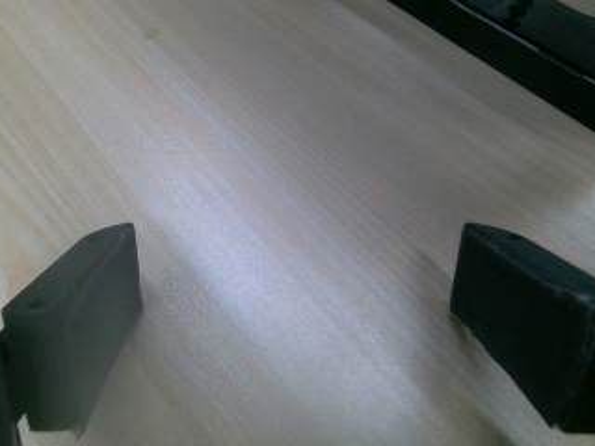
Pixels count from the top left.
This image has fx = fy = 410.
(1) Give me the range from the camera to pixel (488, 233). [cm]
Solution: 8.7
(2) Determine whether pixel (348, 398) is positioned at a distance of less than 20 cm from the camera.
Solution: Yep.
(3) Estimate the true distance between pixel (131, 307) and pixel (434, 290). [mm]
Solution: 75
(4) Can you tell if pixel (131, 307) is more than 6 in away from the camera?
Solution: Nope.
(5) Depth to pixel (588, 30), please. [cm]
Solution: 14.2
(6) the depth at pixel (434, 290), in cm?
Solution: 10.7
